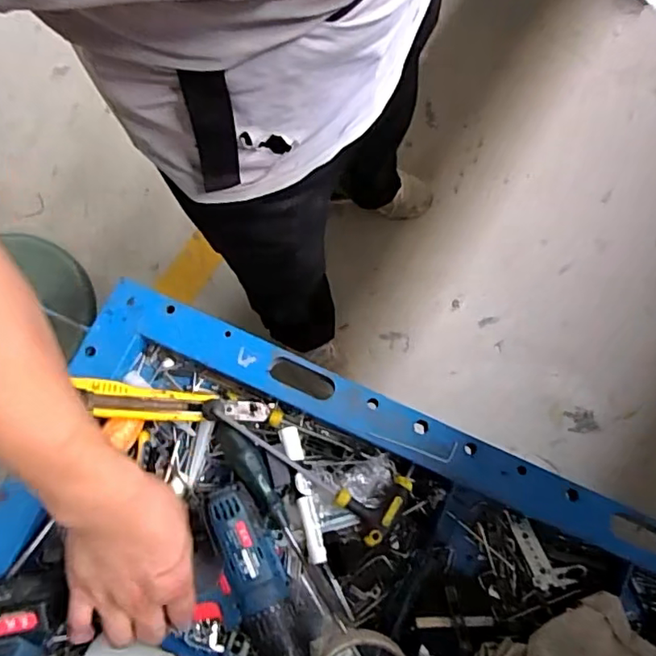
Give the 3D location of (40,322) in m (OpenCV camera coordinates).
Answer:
(-0.185, -0.002, 0.367)

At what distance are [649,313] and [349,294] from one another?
720 millimetres

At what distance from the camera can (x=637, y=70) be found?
1.620 meters

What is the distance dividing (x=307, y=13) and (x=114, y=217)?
1.159 metres

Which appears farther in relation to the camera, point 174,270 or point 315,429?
point 174,270

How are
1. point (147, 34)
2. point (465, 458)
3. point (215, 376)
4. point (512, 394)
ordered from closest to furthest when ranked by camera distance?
point (147, 34), point (465, 458), point (215, 376), point (512, 394)

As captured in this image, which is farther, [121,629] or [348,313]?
[348,313]

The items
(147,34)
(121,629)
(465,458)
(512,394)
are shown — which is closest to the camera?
(147,34)

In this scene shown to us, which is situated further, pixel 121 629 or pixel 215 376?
pixel 215 376

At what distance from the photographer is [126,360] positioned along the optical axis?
0.568 m

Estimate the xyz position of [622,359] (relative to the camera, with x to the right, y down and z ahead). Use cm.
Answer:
(69.5, 8.0, 133.3)

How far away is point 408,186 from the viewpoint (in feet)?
4.682

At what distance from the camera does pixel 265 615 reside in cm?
47.5

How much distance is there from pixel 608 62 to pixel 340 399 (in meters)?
1.529

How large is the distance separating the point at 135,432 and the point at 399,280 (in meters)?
0.952

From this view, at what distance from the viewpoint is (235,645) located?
0.515 meters

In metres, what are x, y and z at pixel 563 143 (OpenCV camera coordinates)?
(0.616, -0.474, 1.521)

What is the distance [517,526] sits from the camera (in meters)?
0.542

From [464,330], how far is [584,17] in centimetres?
101.0

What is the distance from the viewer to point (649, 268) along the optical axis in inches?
54.87

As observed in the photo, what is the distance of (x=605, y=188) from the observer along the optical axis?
1479 millimetres

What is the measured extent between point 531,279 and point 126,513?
48.20 inches

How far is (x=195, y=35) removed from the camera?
1.134ft
